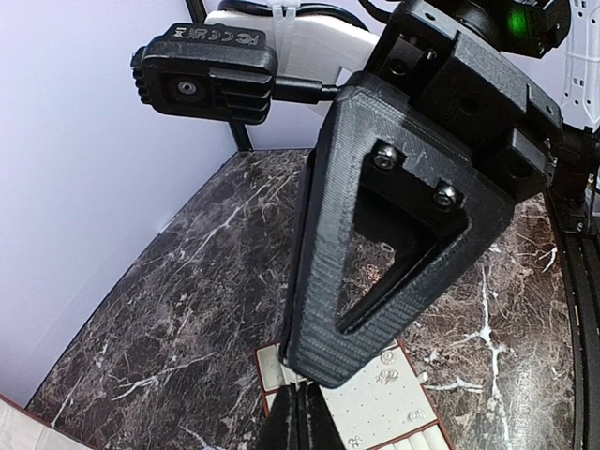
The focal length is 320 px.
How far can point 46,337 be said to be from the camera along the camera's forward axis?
427 millimetres

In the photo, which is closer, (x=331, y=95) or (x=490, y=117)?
(x=490, y=117)

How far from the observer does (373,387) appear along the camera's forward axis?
27.7cm

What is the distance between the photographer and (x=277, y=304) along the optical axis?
41.9 centimetres

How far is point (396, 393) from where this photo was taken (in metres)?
0.265

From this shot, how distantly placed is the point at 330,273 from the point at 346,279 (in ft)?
1.141

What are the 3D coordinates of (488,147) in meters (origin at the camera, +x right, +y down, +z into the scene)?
(0.060, -0.024, 0.083)

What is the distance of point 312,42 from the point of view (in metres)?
0.105

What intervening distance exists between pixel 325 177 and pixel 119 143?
0.603 meters

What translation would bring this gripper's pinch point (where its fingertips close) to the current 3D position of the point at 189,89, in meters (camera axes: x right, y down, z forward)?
(-0.040, -0.105, 0.015)

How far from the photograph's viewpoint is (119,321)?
461 millimetres

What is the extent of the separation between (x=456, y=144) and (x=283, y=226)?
1.514 ft

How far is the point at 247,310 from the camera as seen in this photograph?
422 mm

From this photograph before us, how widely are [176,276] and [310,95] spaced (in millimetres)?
467

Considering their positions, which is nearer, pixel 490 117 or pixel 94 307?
pixel 490 117

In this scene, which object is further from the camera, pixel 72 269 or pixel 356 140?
pixel 72 269

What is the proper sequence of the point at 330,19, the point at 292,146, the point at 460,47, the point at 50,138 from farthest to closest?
the point at 292,146 > the point at 50,138 > the point at 330,19 > the point at 460,47

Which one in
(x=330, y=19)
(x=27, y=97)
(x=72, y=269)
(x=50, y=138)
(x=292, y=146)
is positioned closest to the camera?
(x=330, y=19)

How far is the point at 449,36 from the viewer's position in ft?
0.227

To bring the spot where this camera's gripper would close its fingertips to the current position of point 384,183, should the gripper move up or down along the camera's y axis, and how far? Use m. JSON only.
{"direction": "up", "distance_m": 0.067}

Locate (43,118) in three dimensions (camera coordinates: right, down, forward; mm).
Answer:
(-417, -181, 406)

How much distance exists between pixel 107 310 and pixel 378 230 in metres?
0.537

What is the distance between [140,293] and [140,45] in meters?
0.505

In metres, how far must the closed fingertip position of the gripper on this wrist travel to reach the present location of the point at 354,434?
0.211

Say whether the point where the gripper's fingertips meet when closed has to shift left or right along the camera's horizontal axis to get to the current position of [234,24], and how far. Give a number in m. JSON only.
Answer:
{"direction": "left", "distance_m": 0.024}

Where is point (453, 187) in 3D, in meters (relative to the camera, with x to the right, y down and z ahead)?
(0.047, -0.011, 0.085)

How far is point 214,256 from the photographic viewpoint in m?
0.528
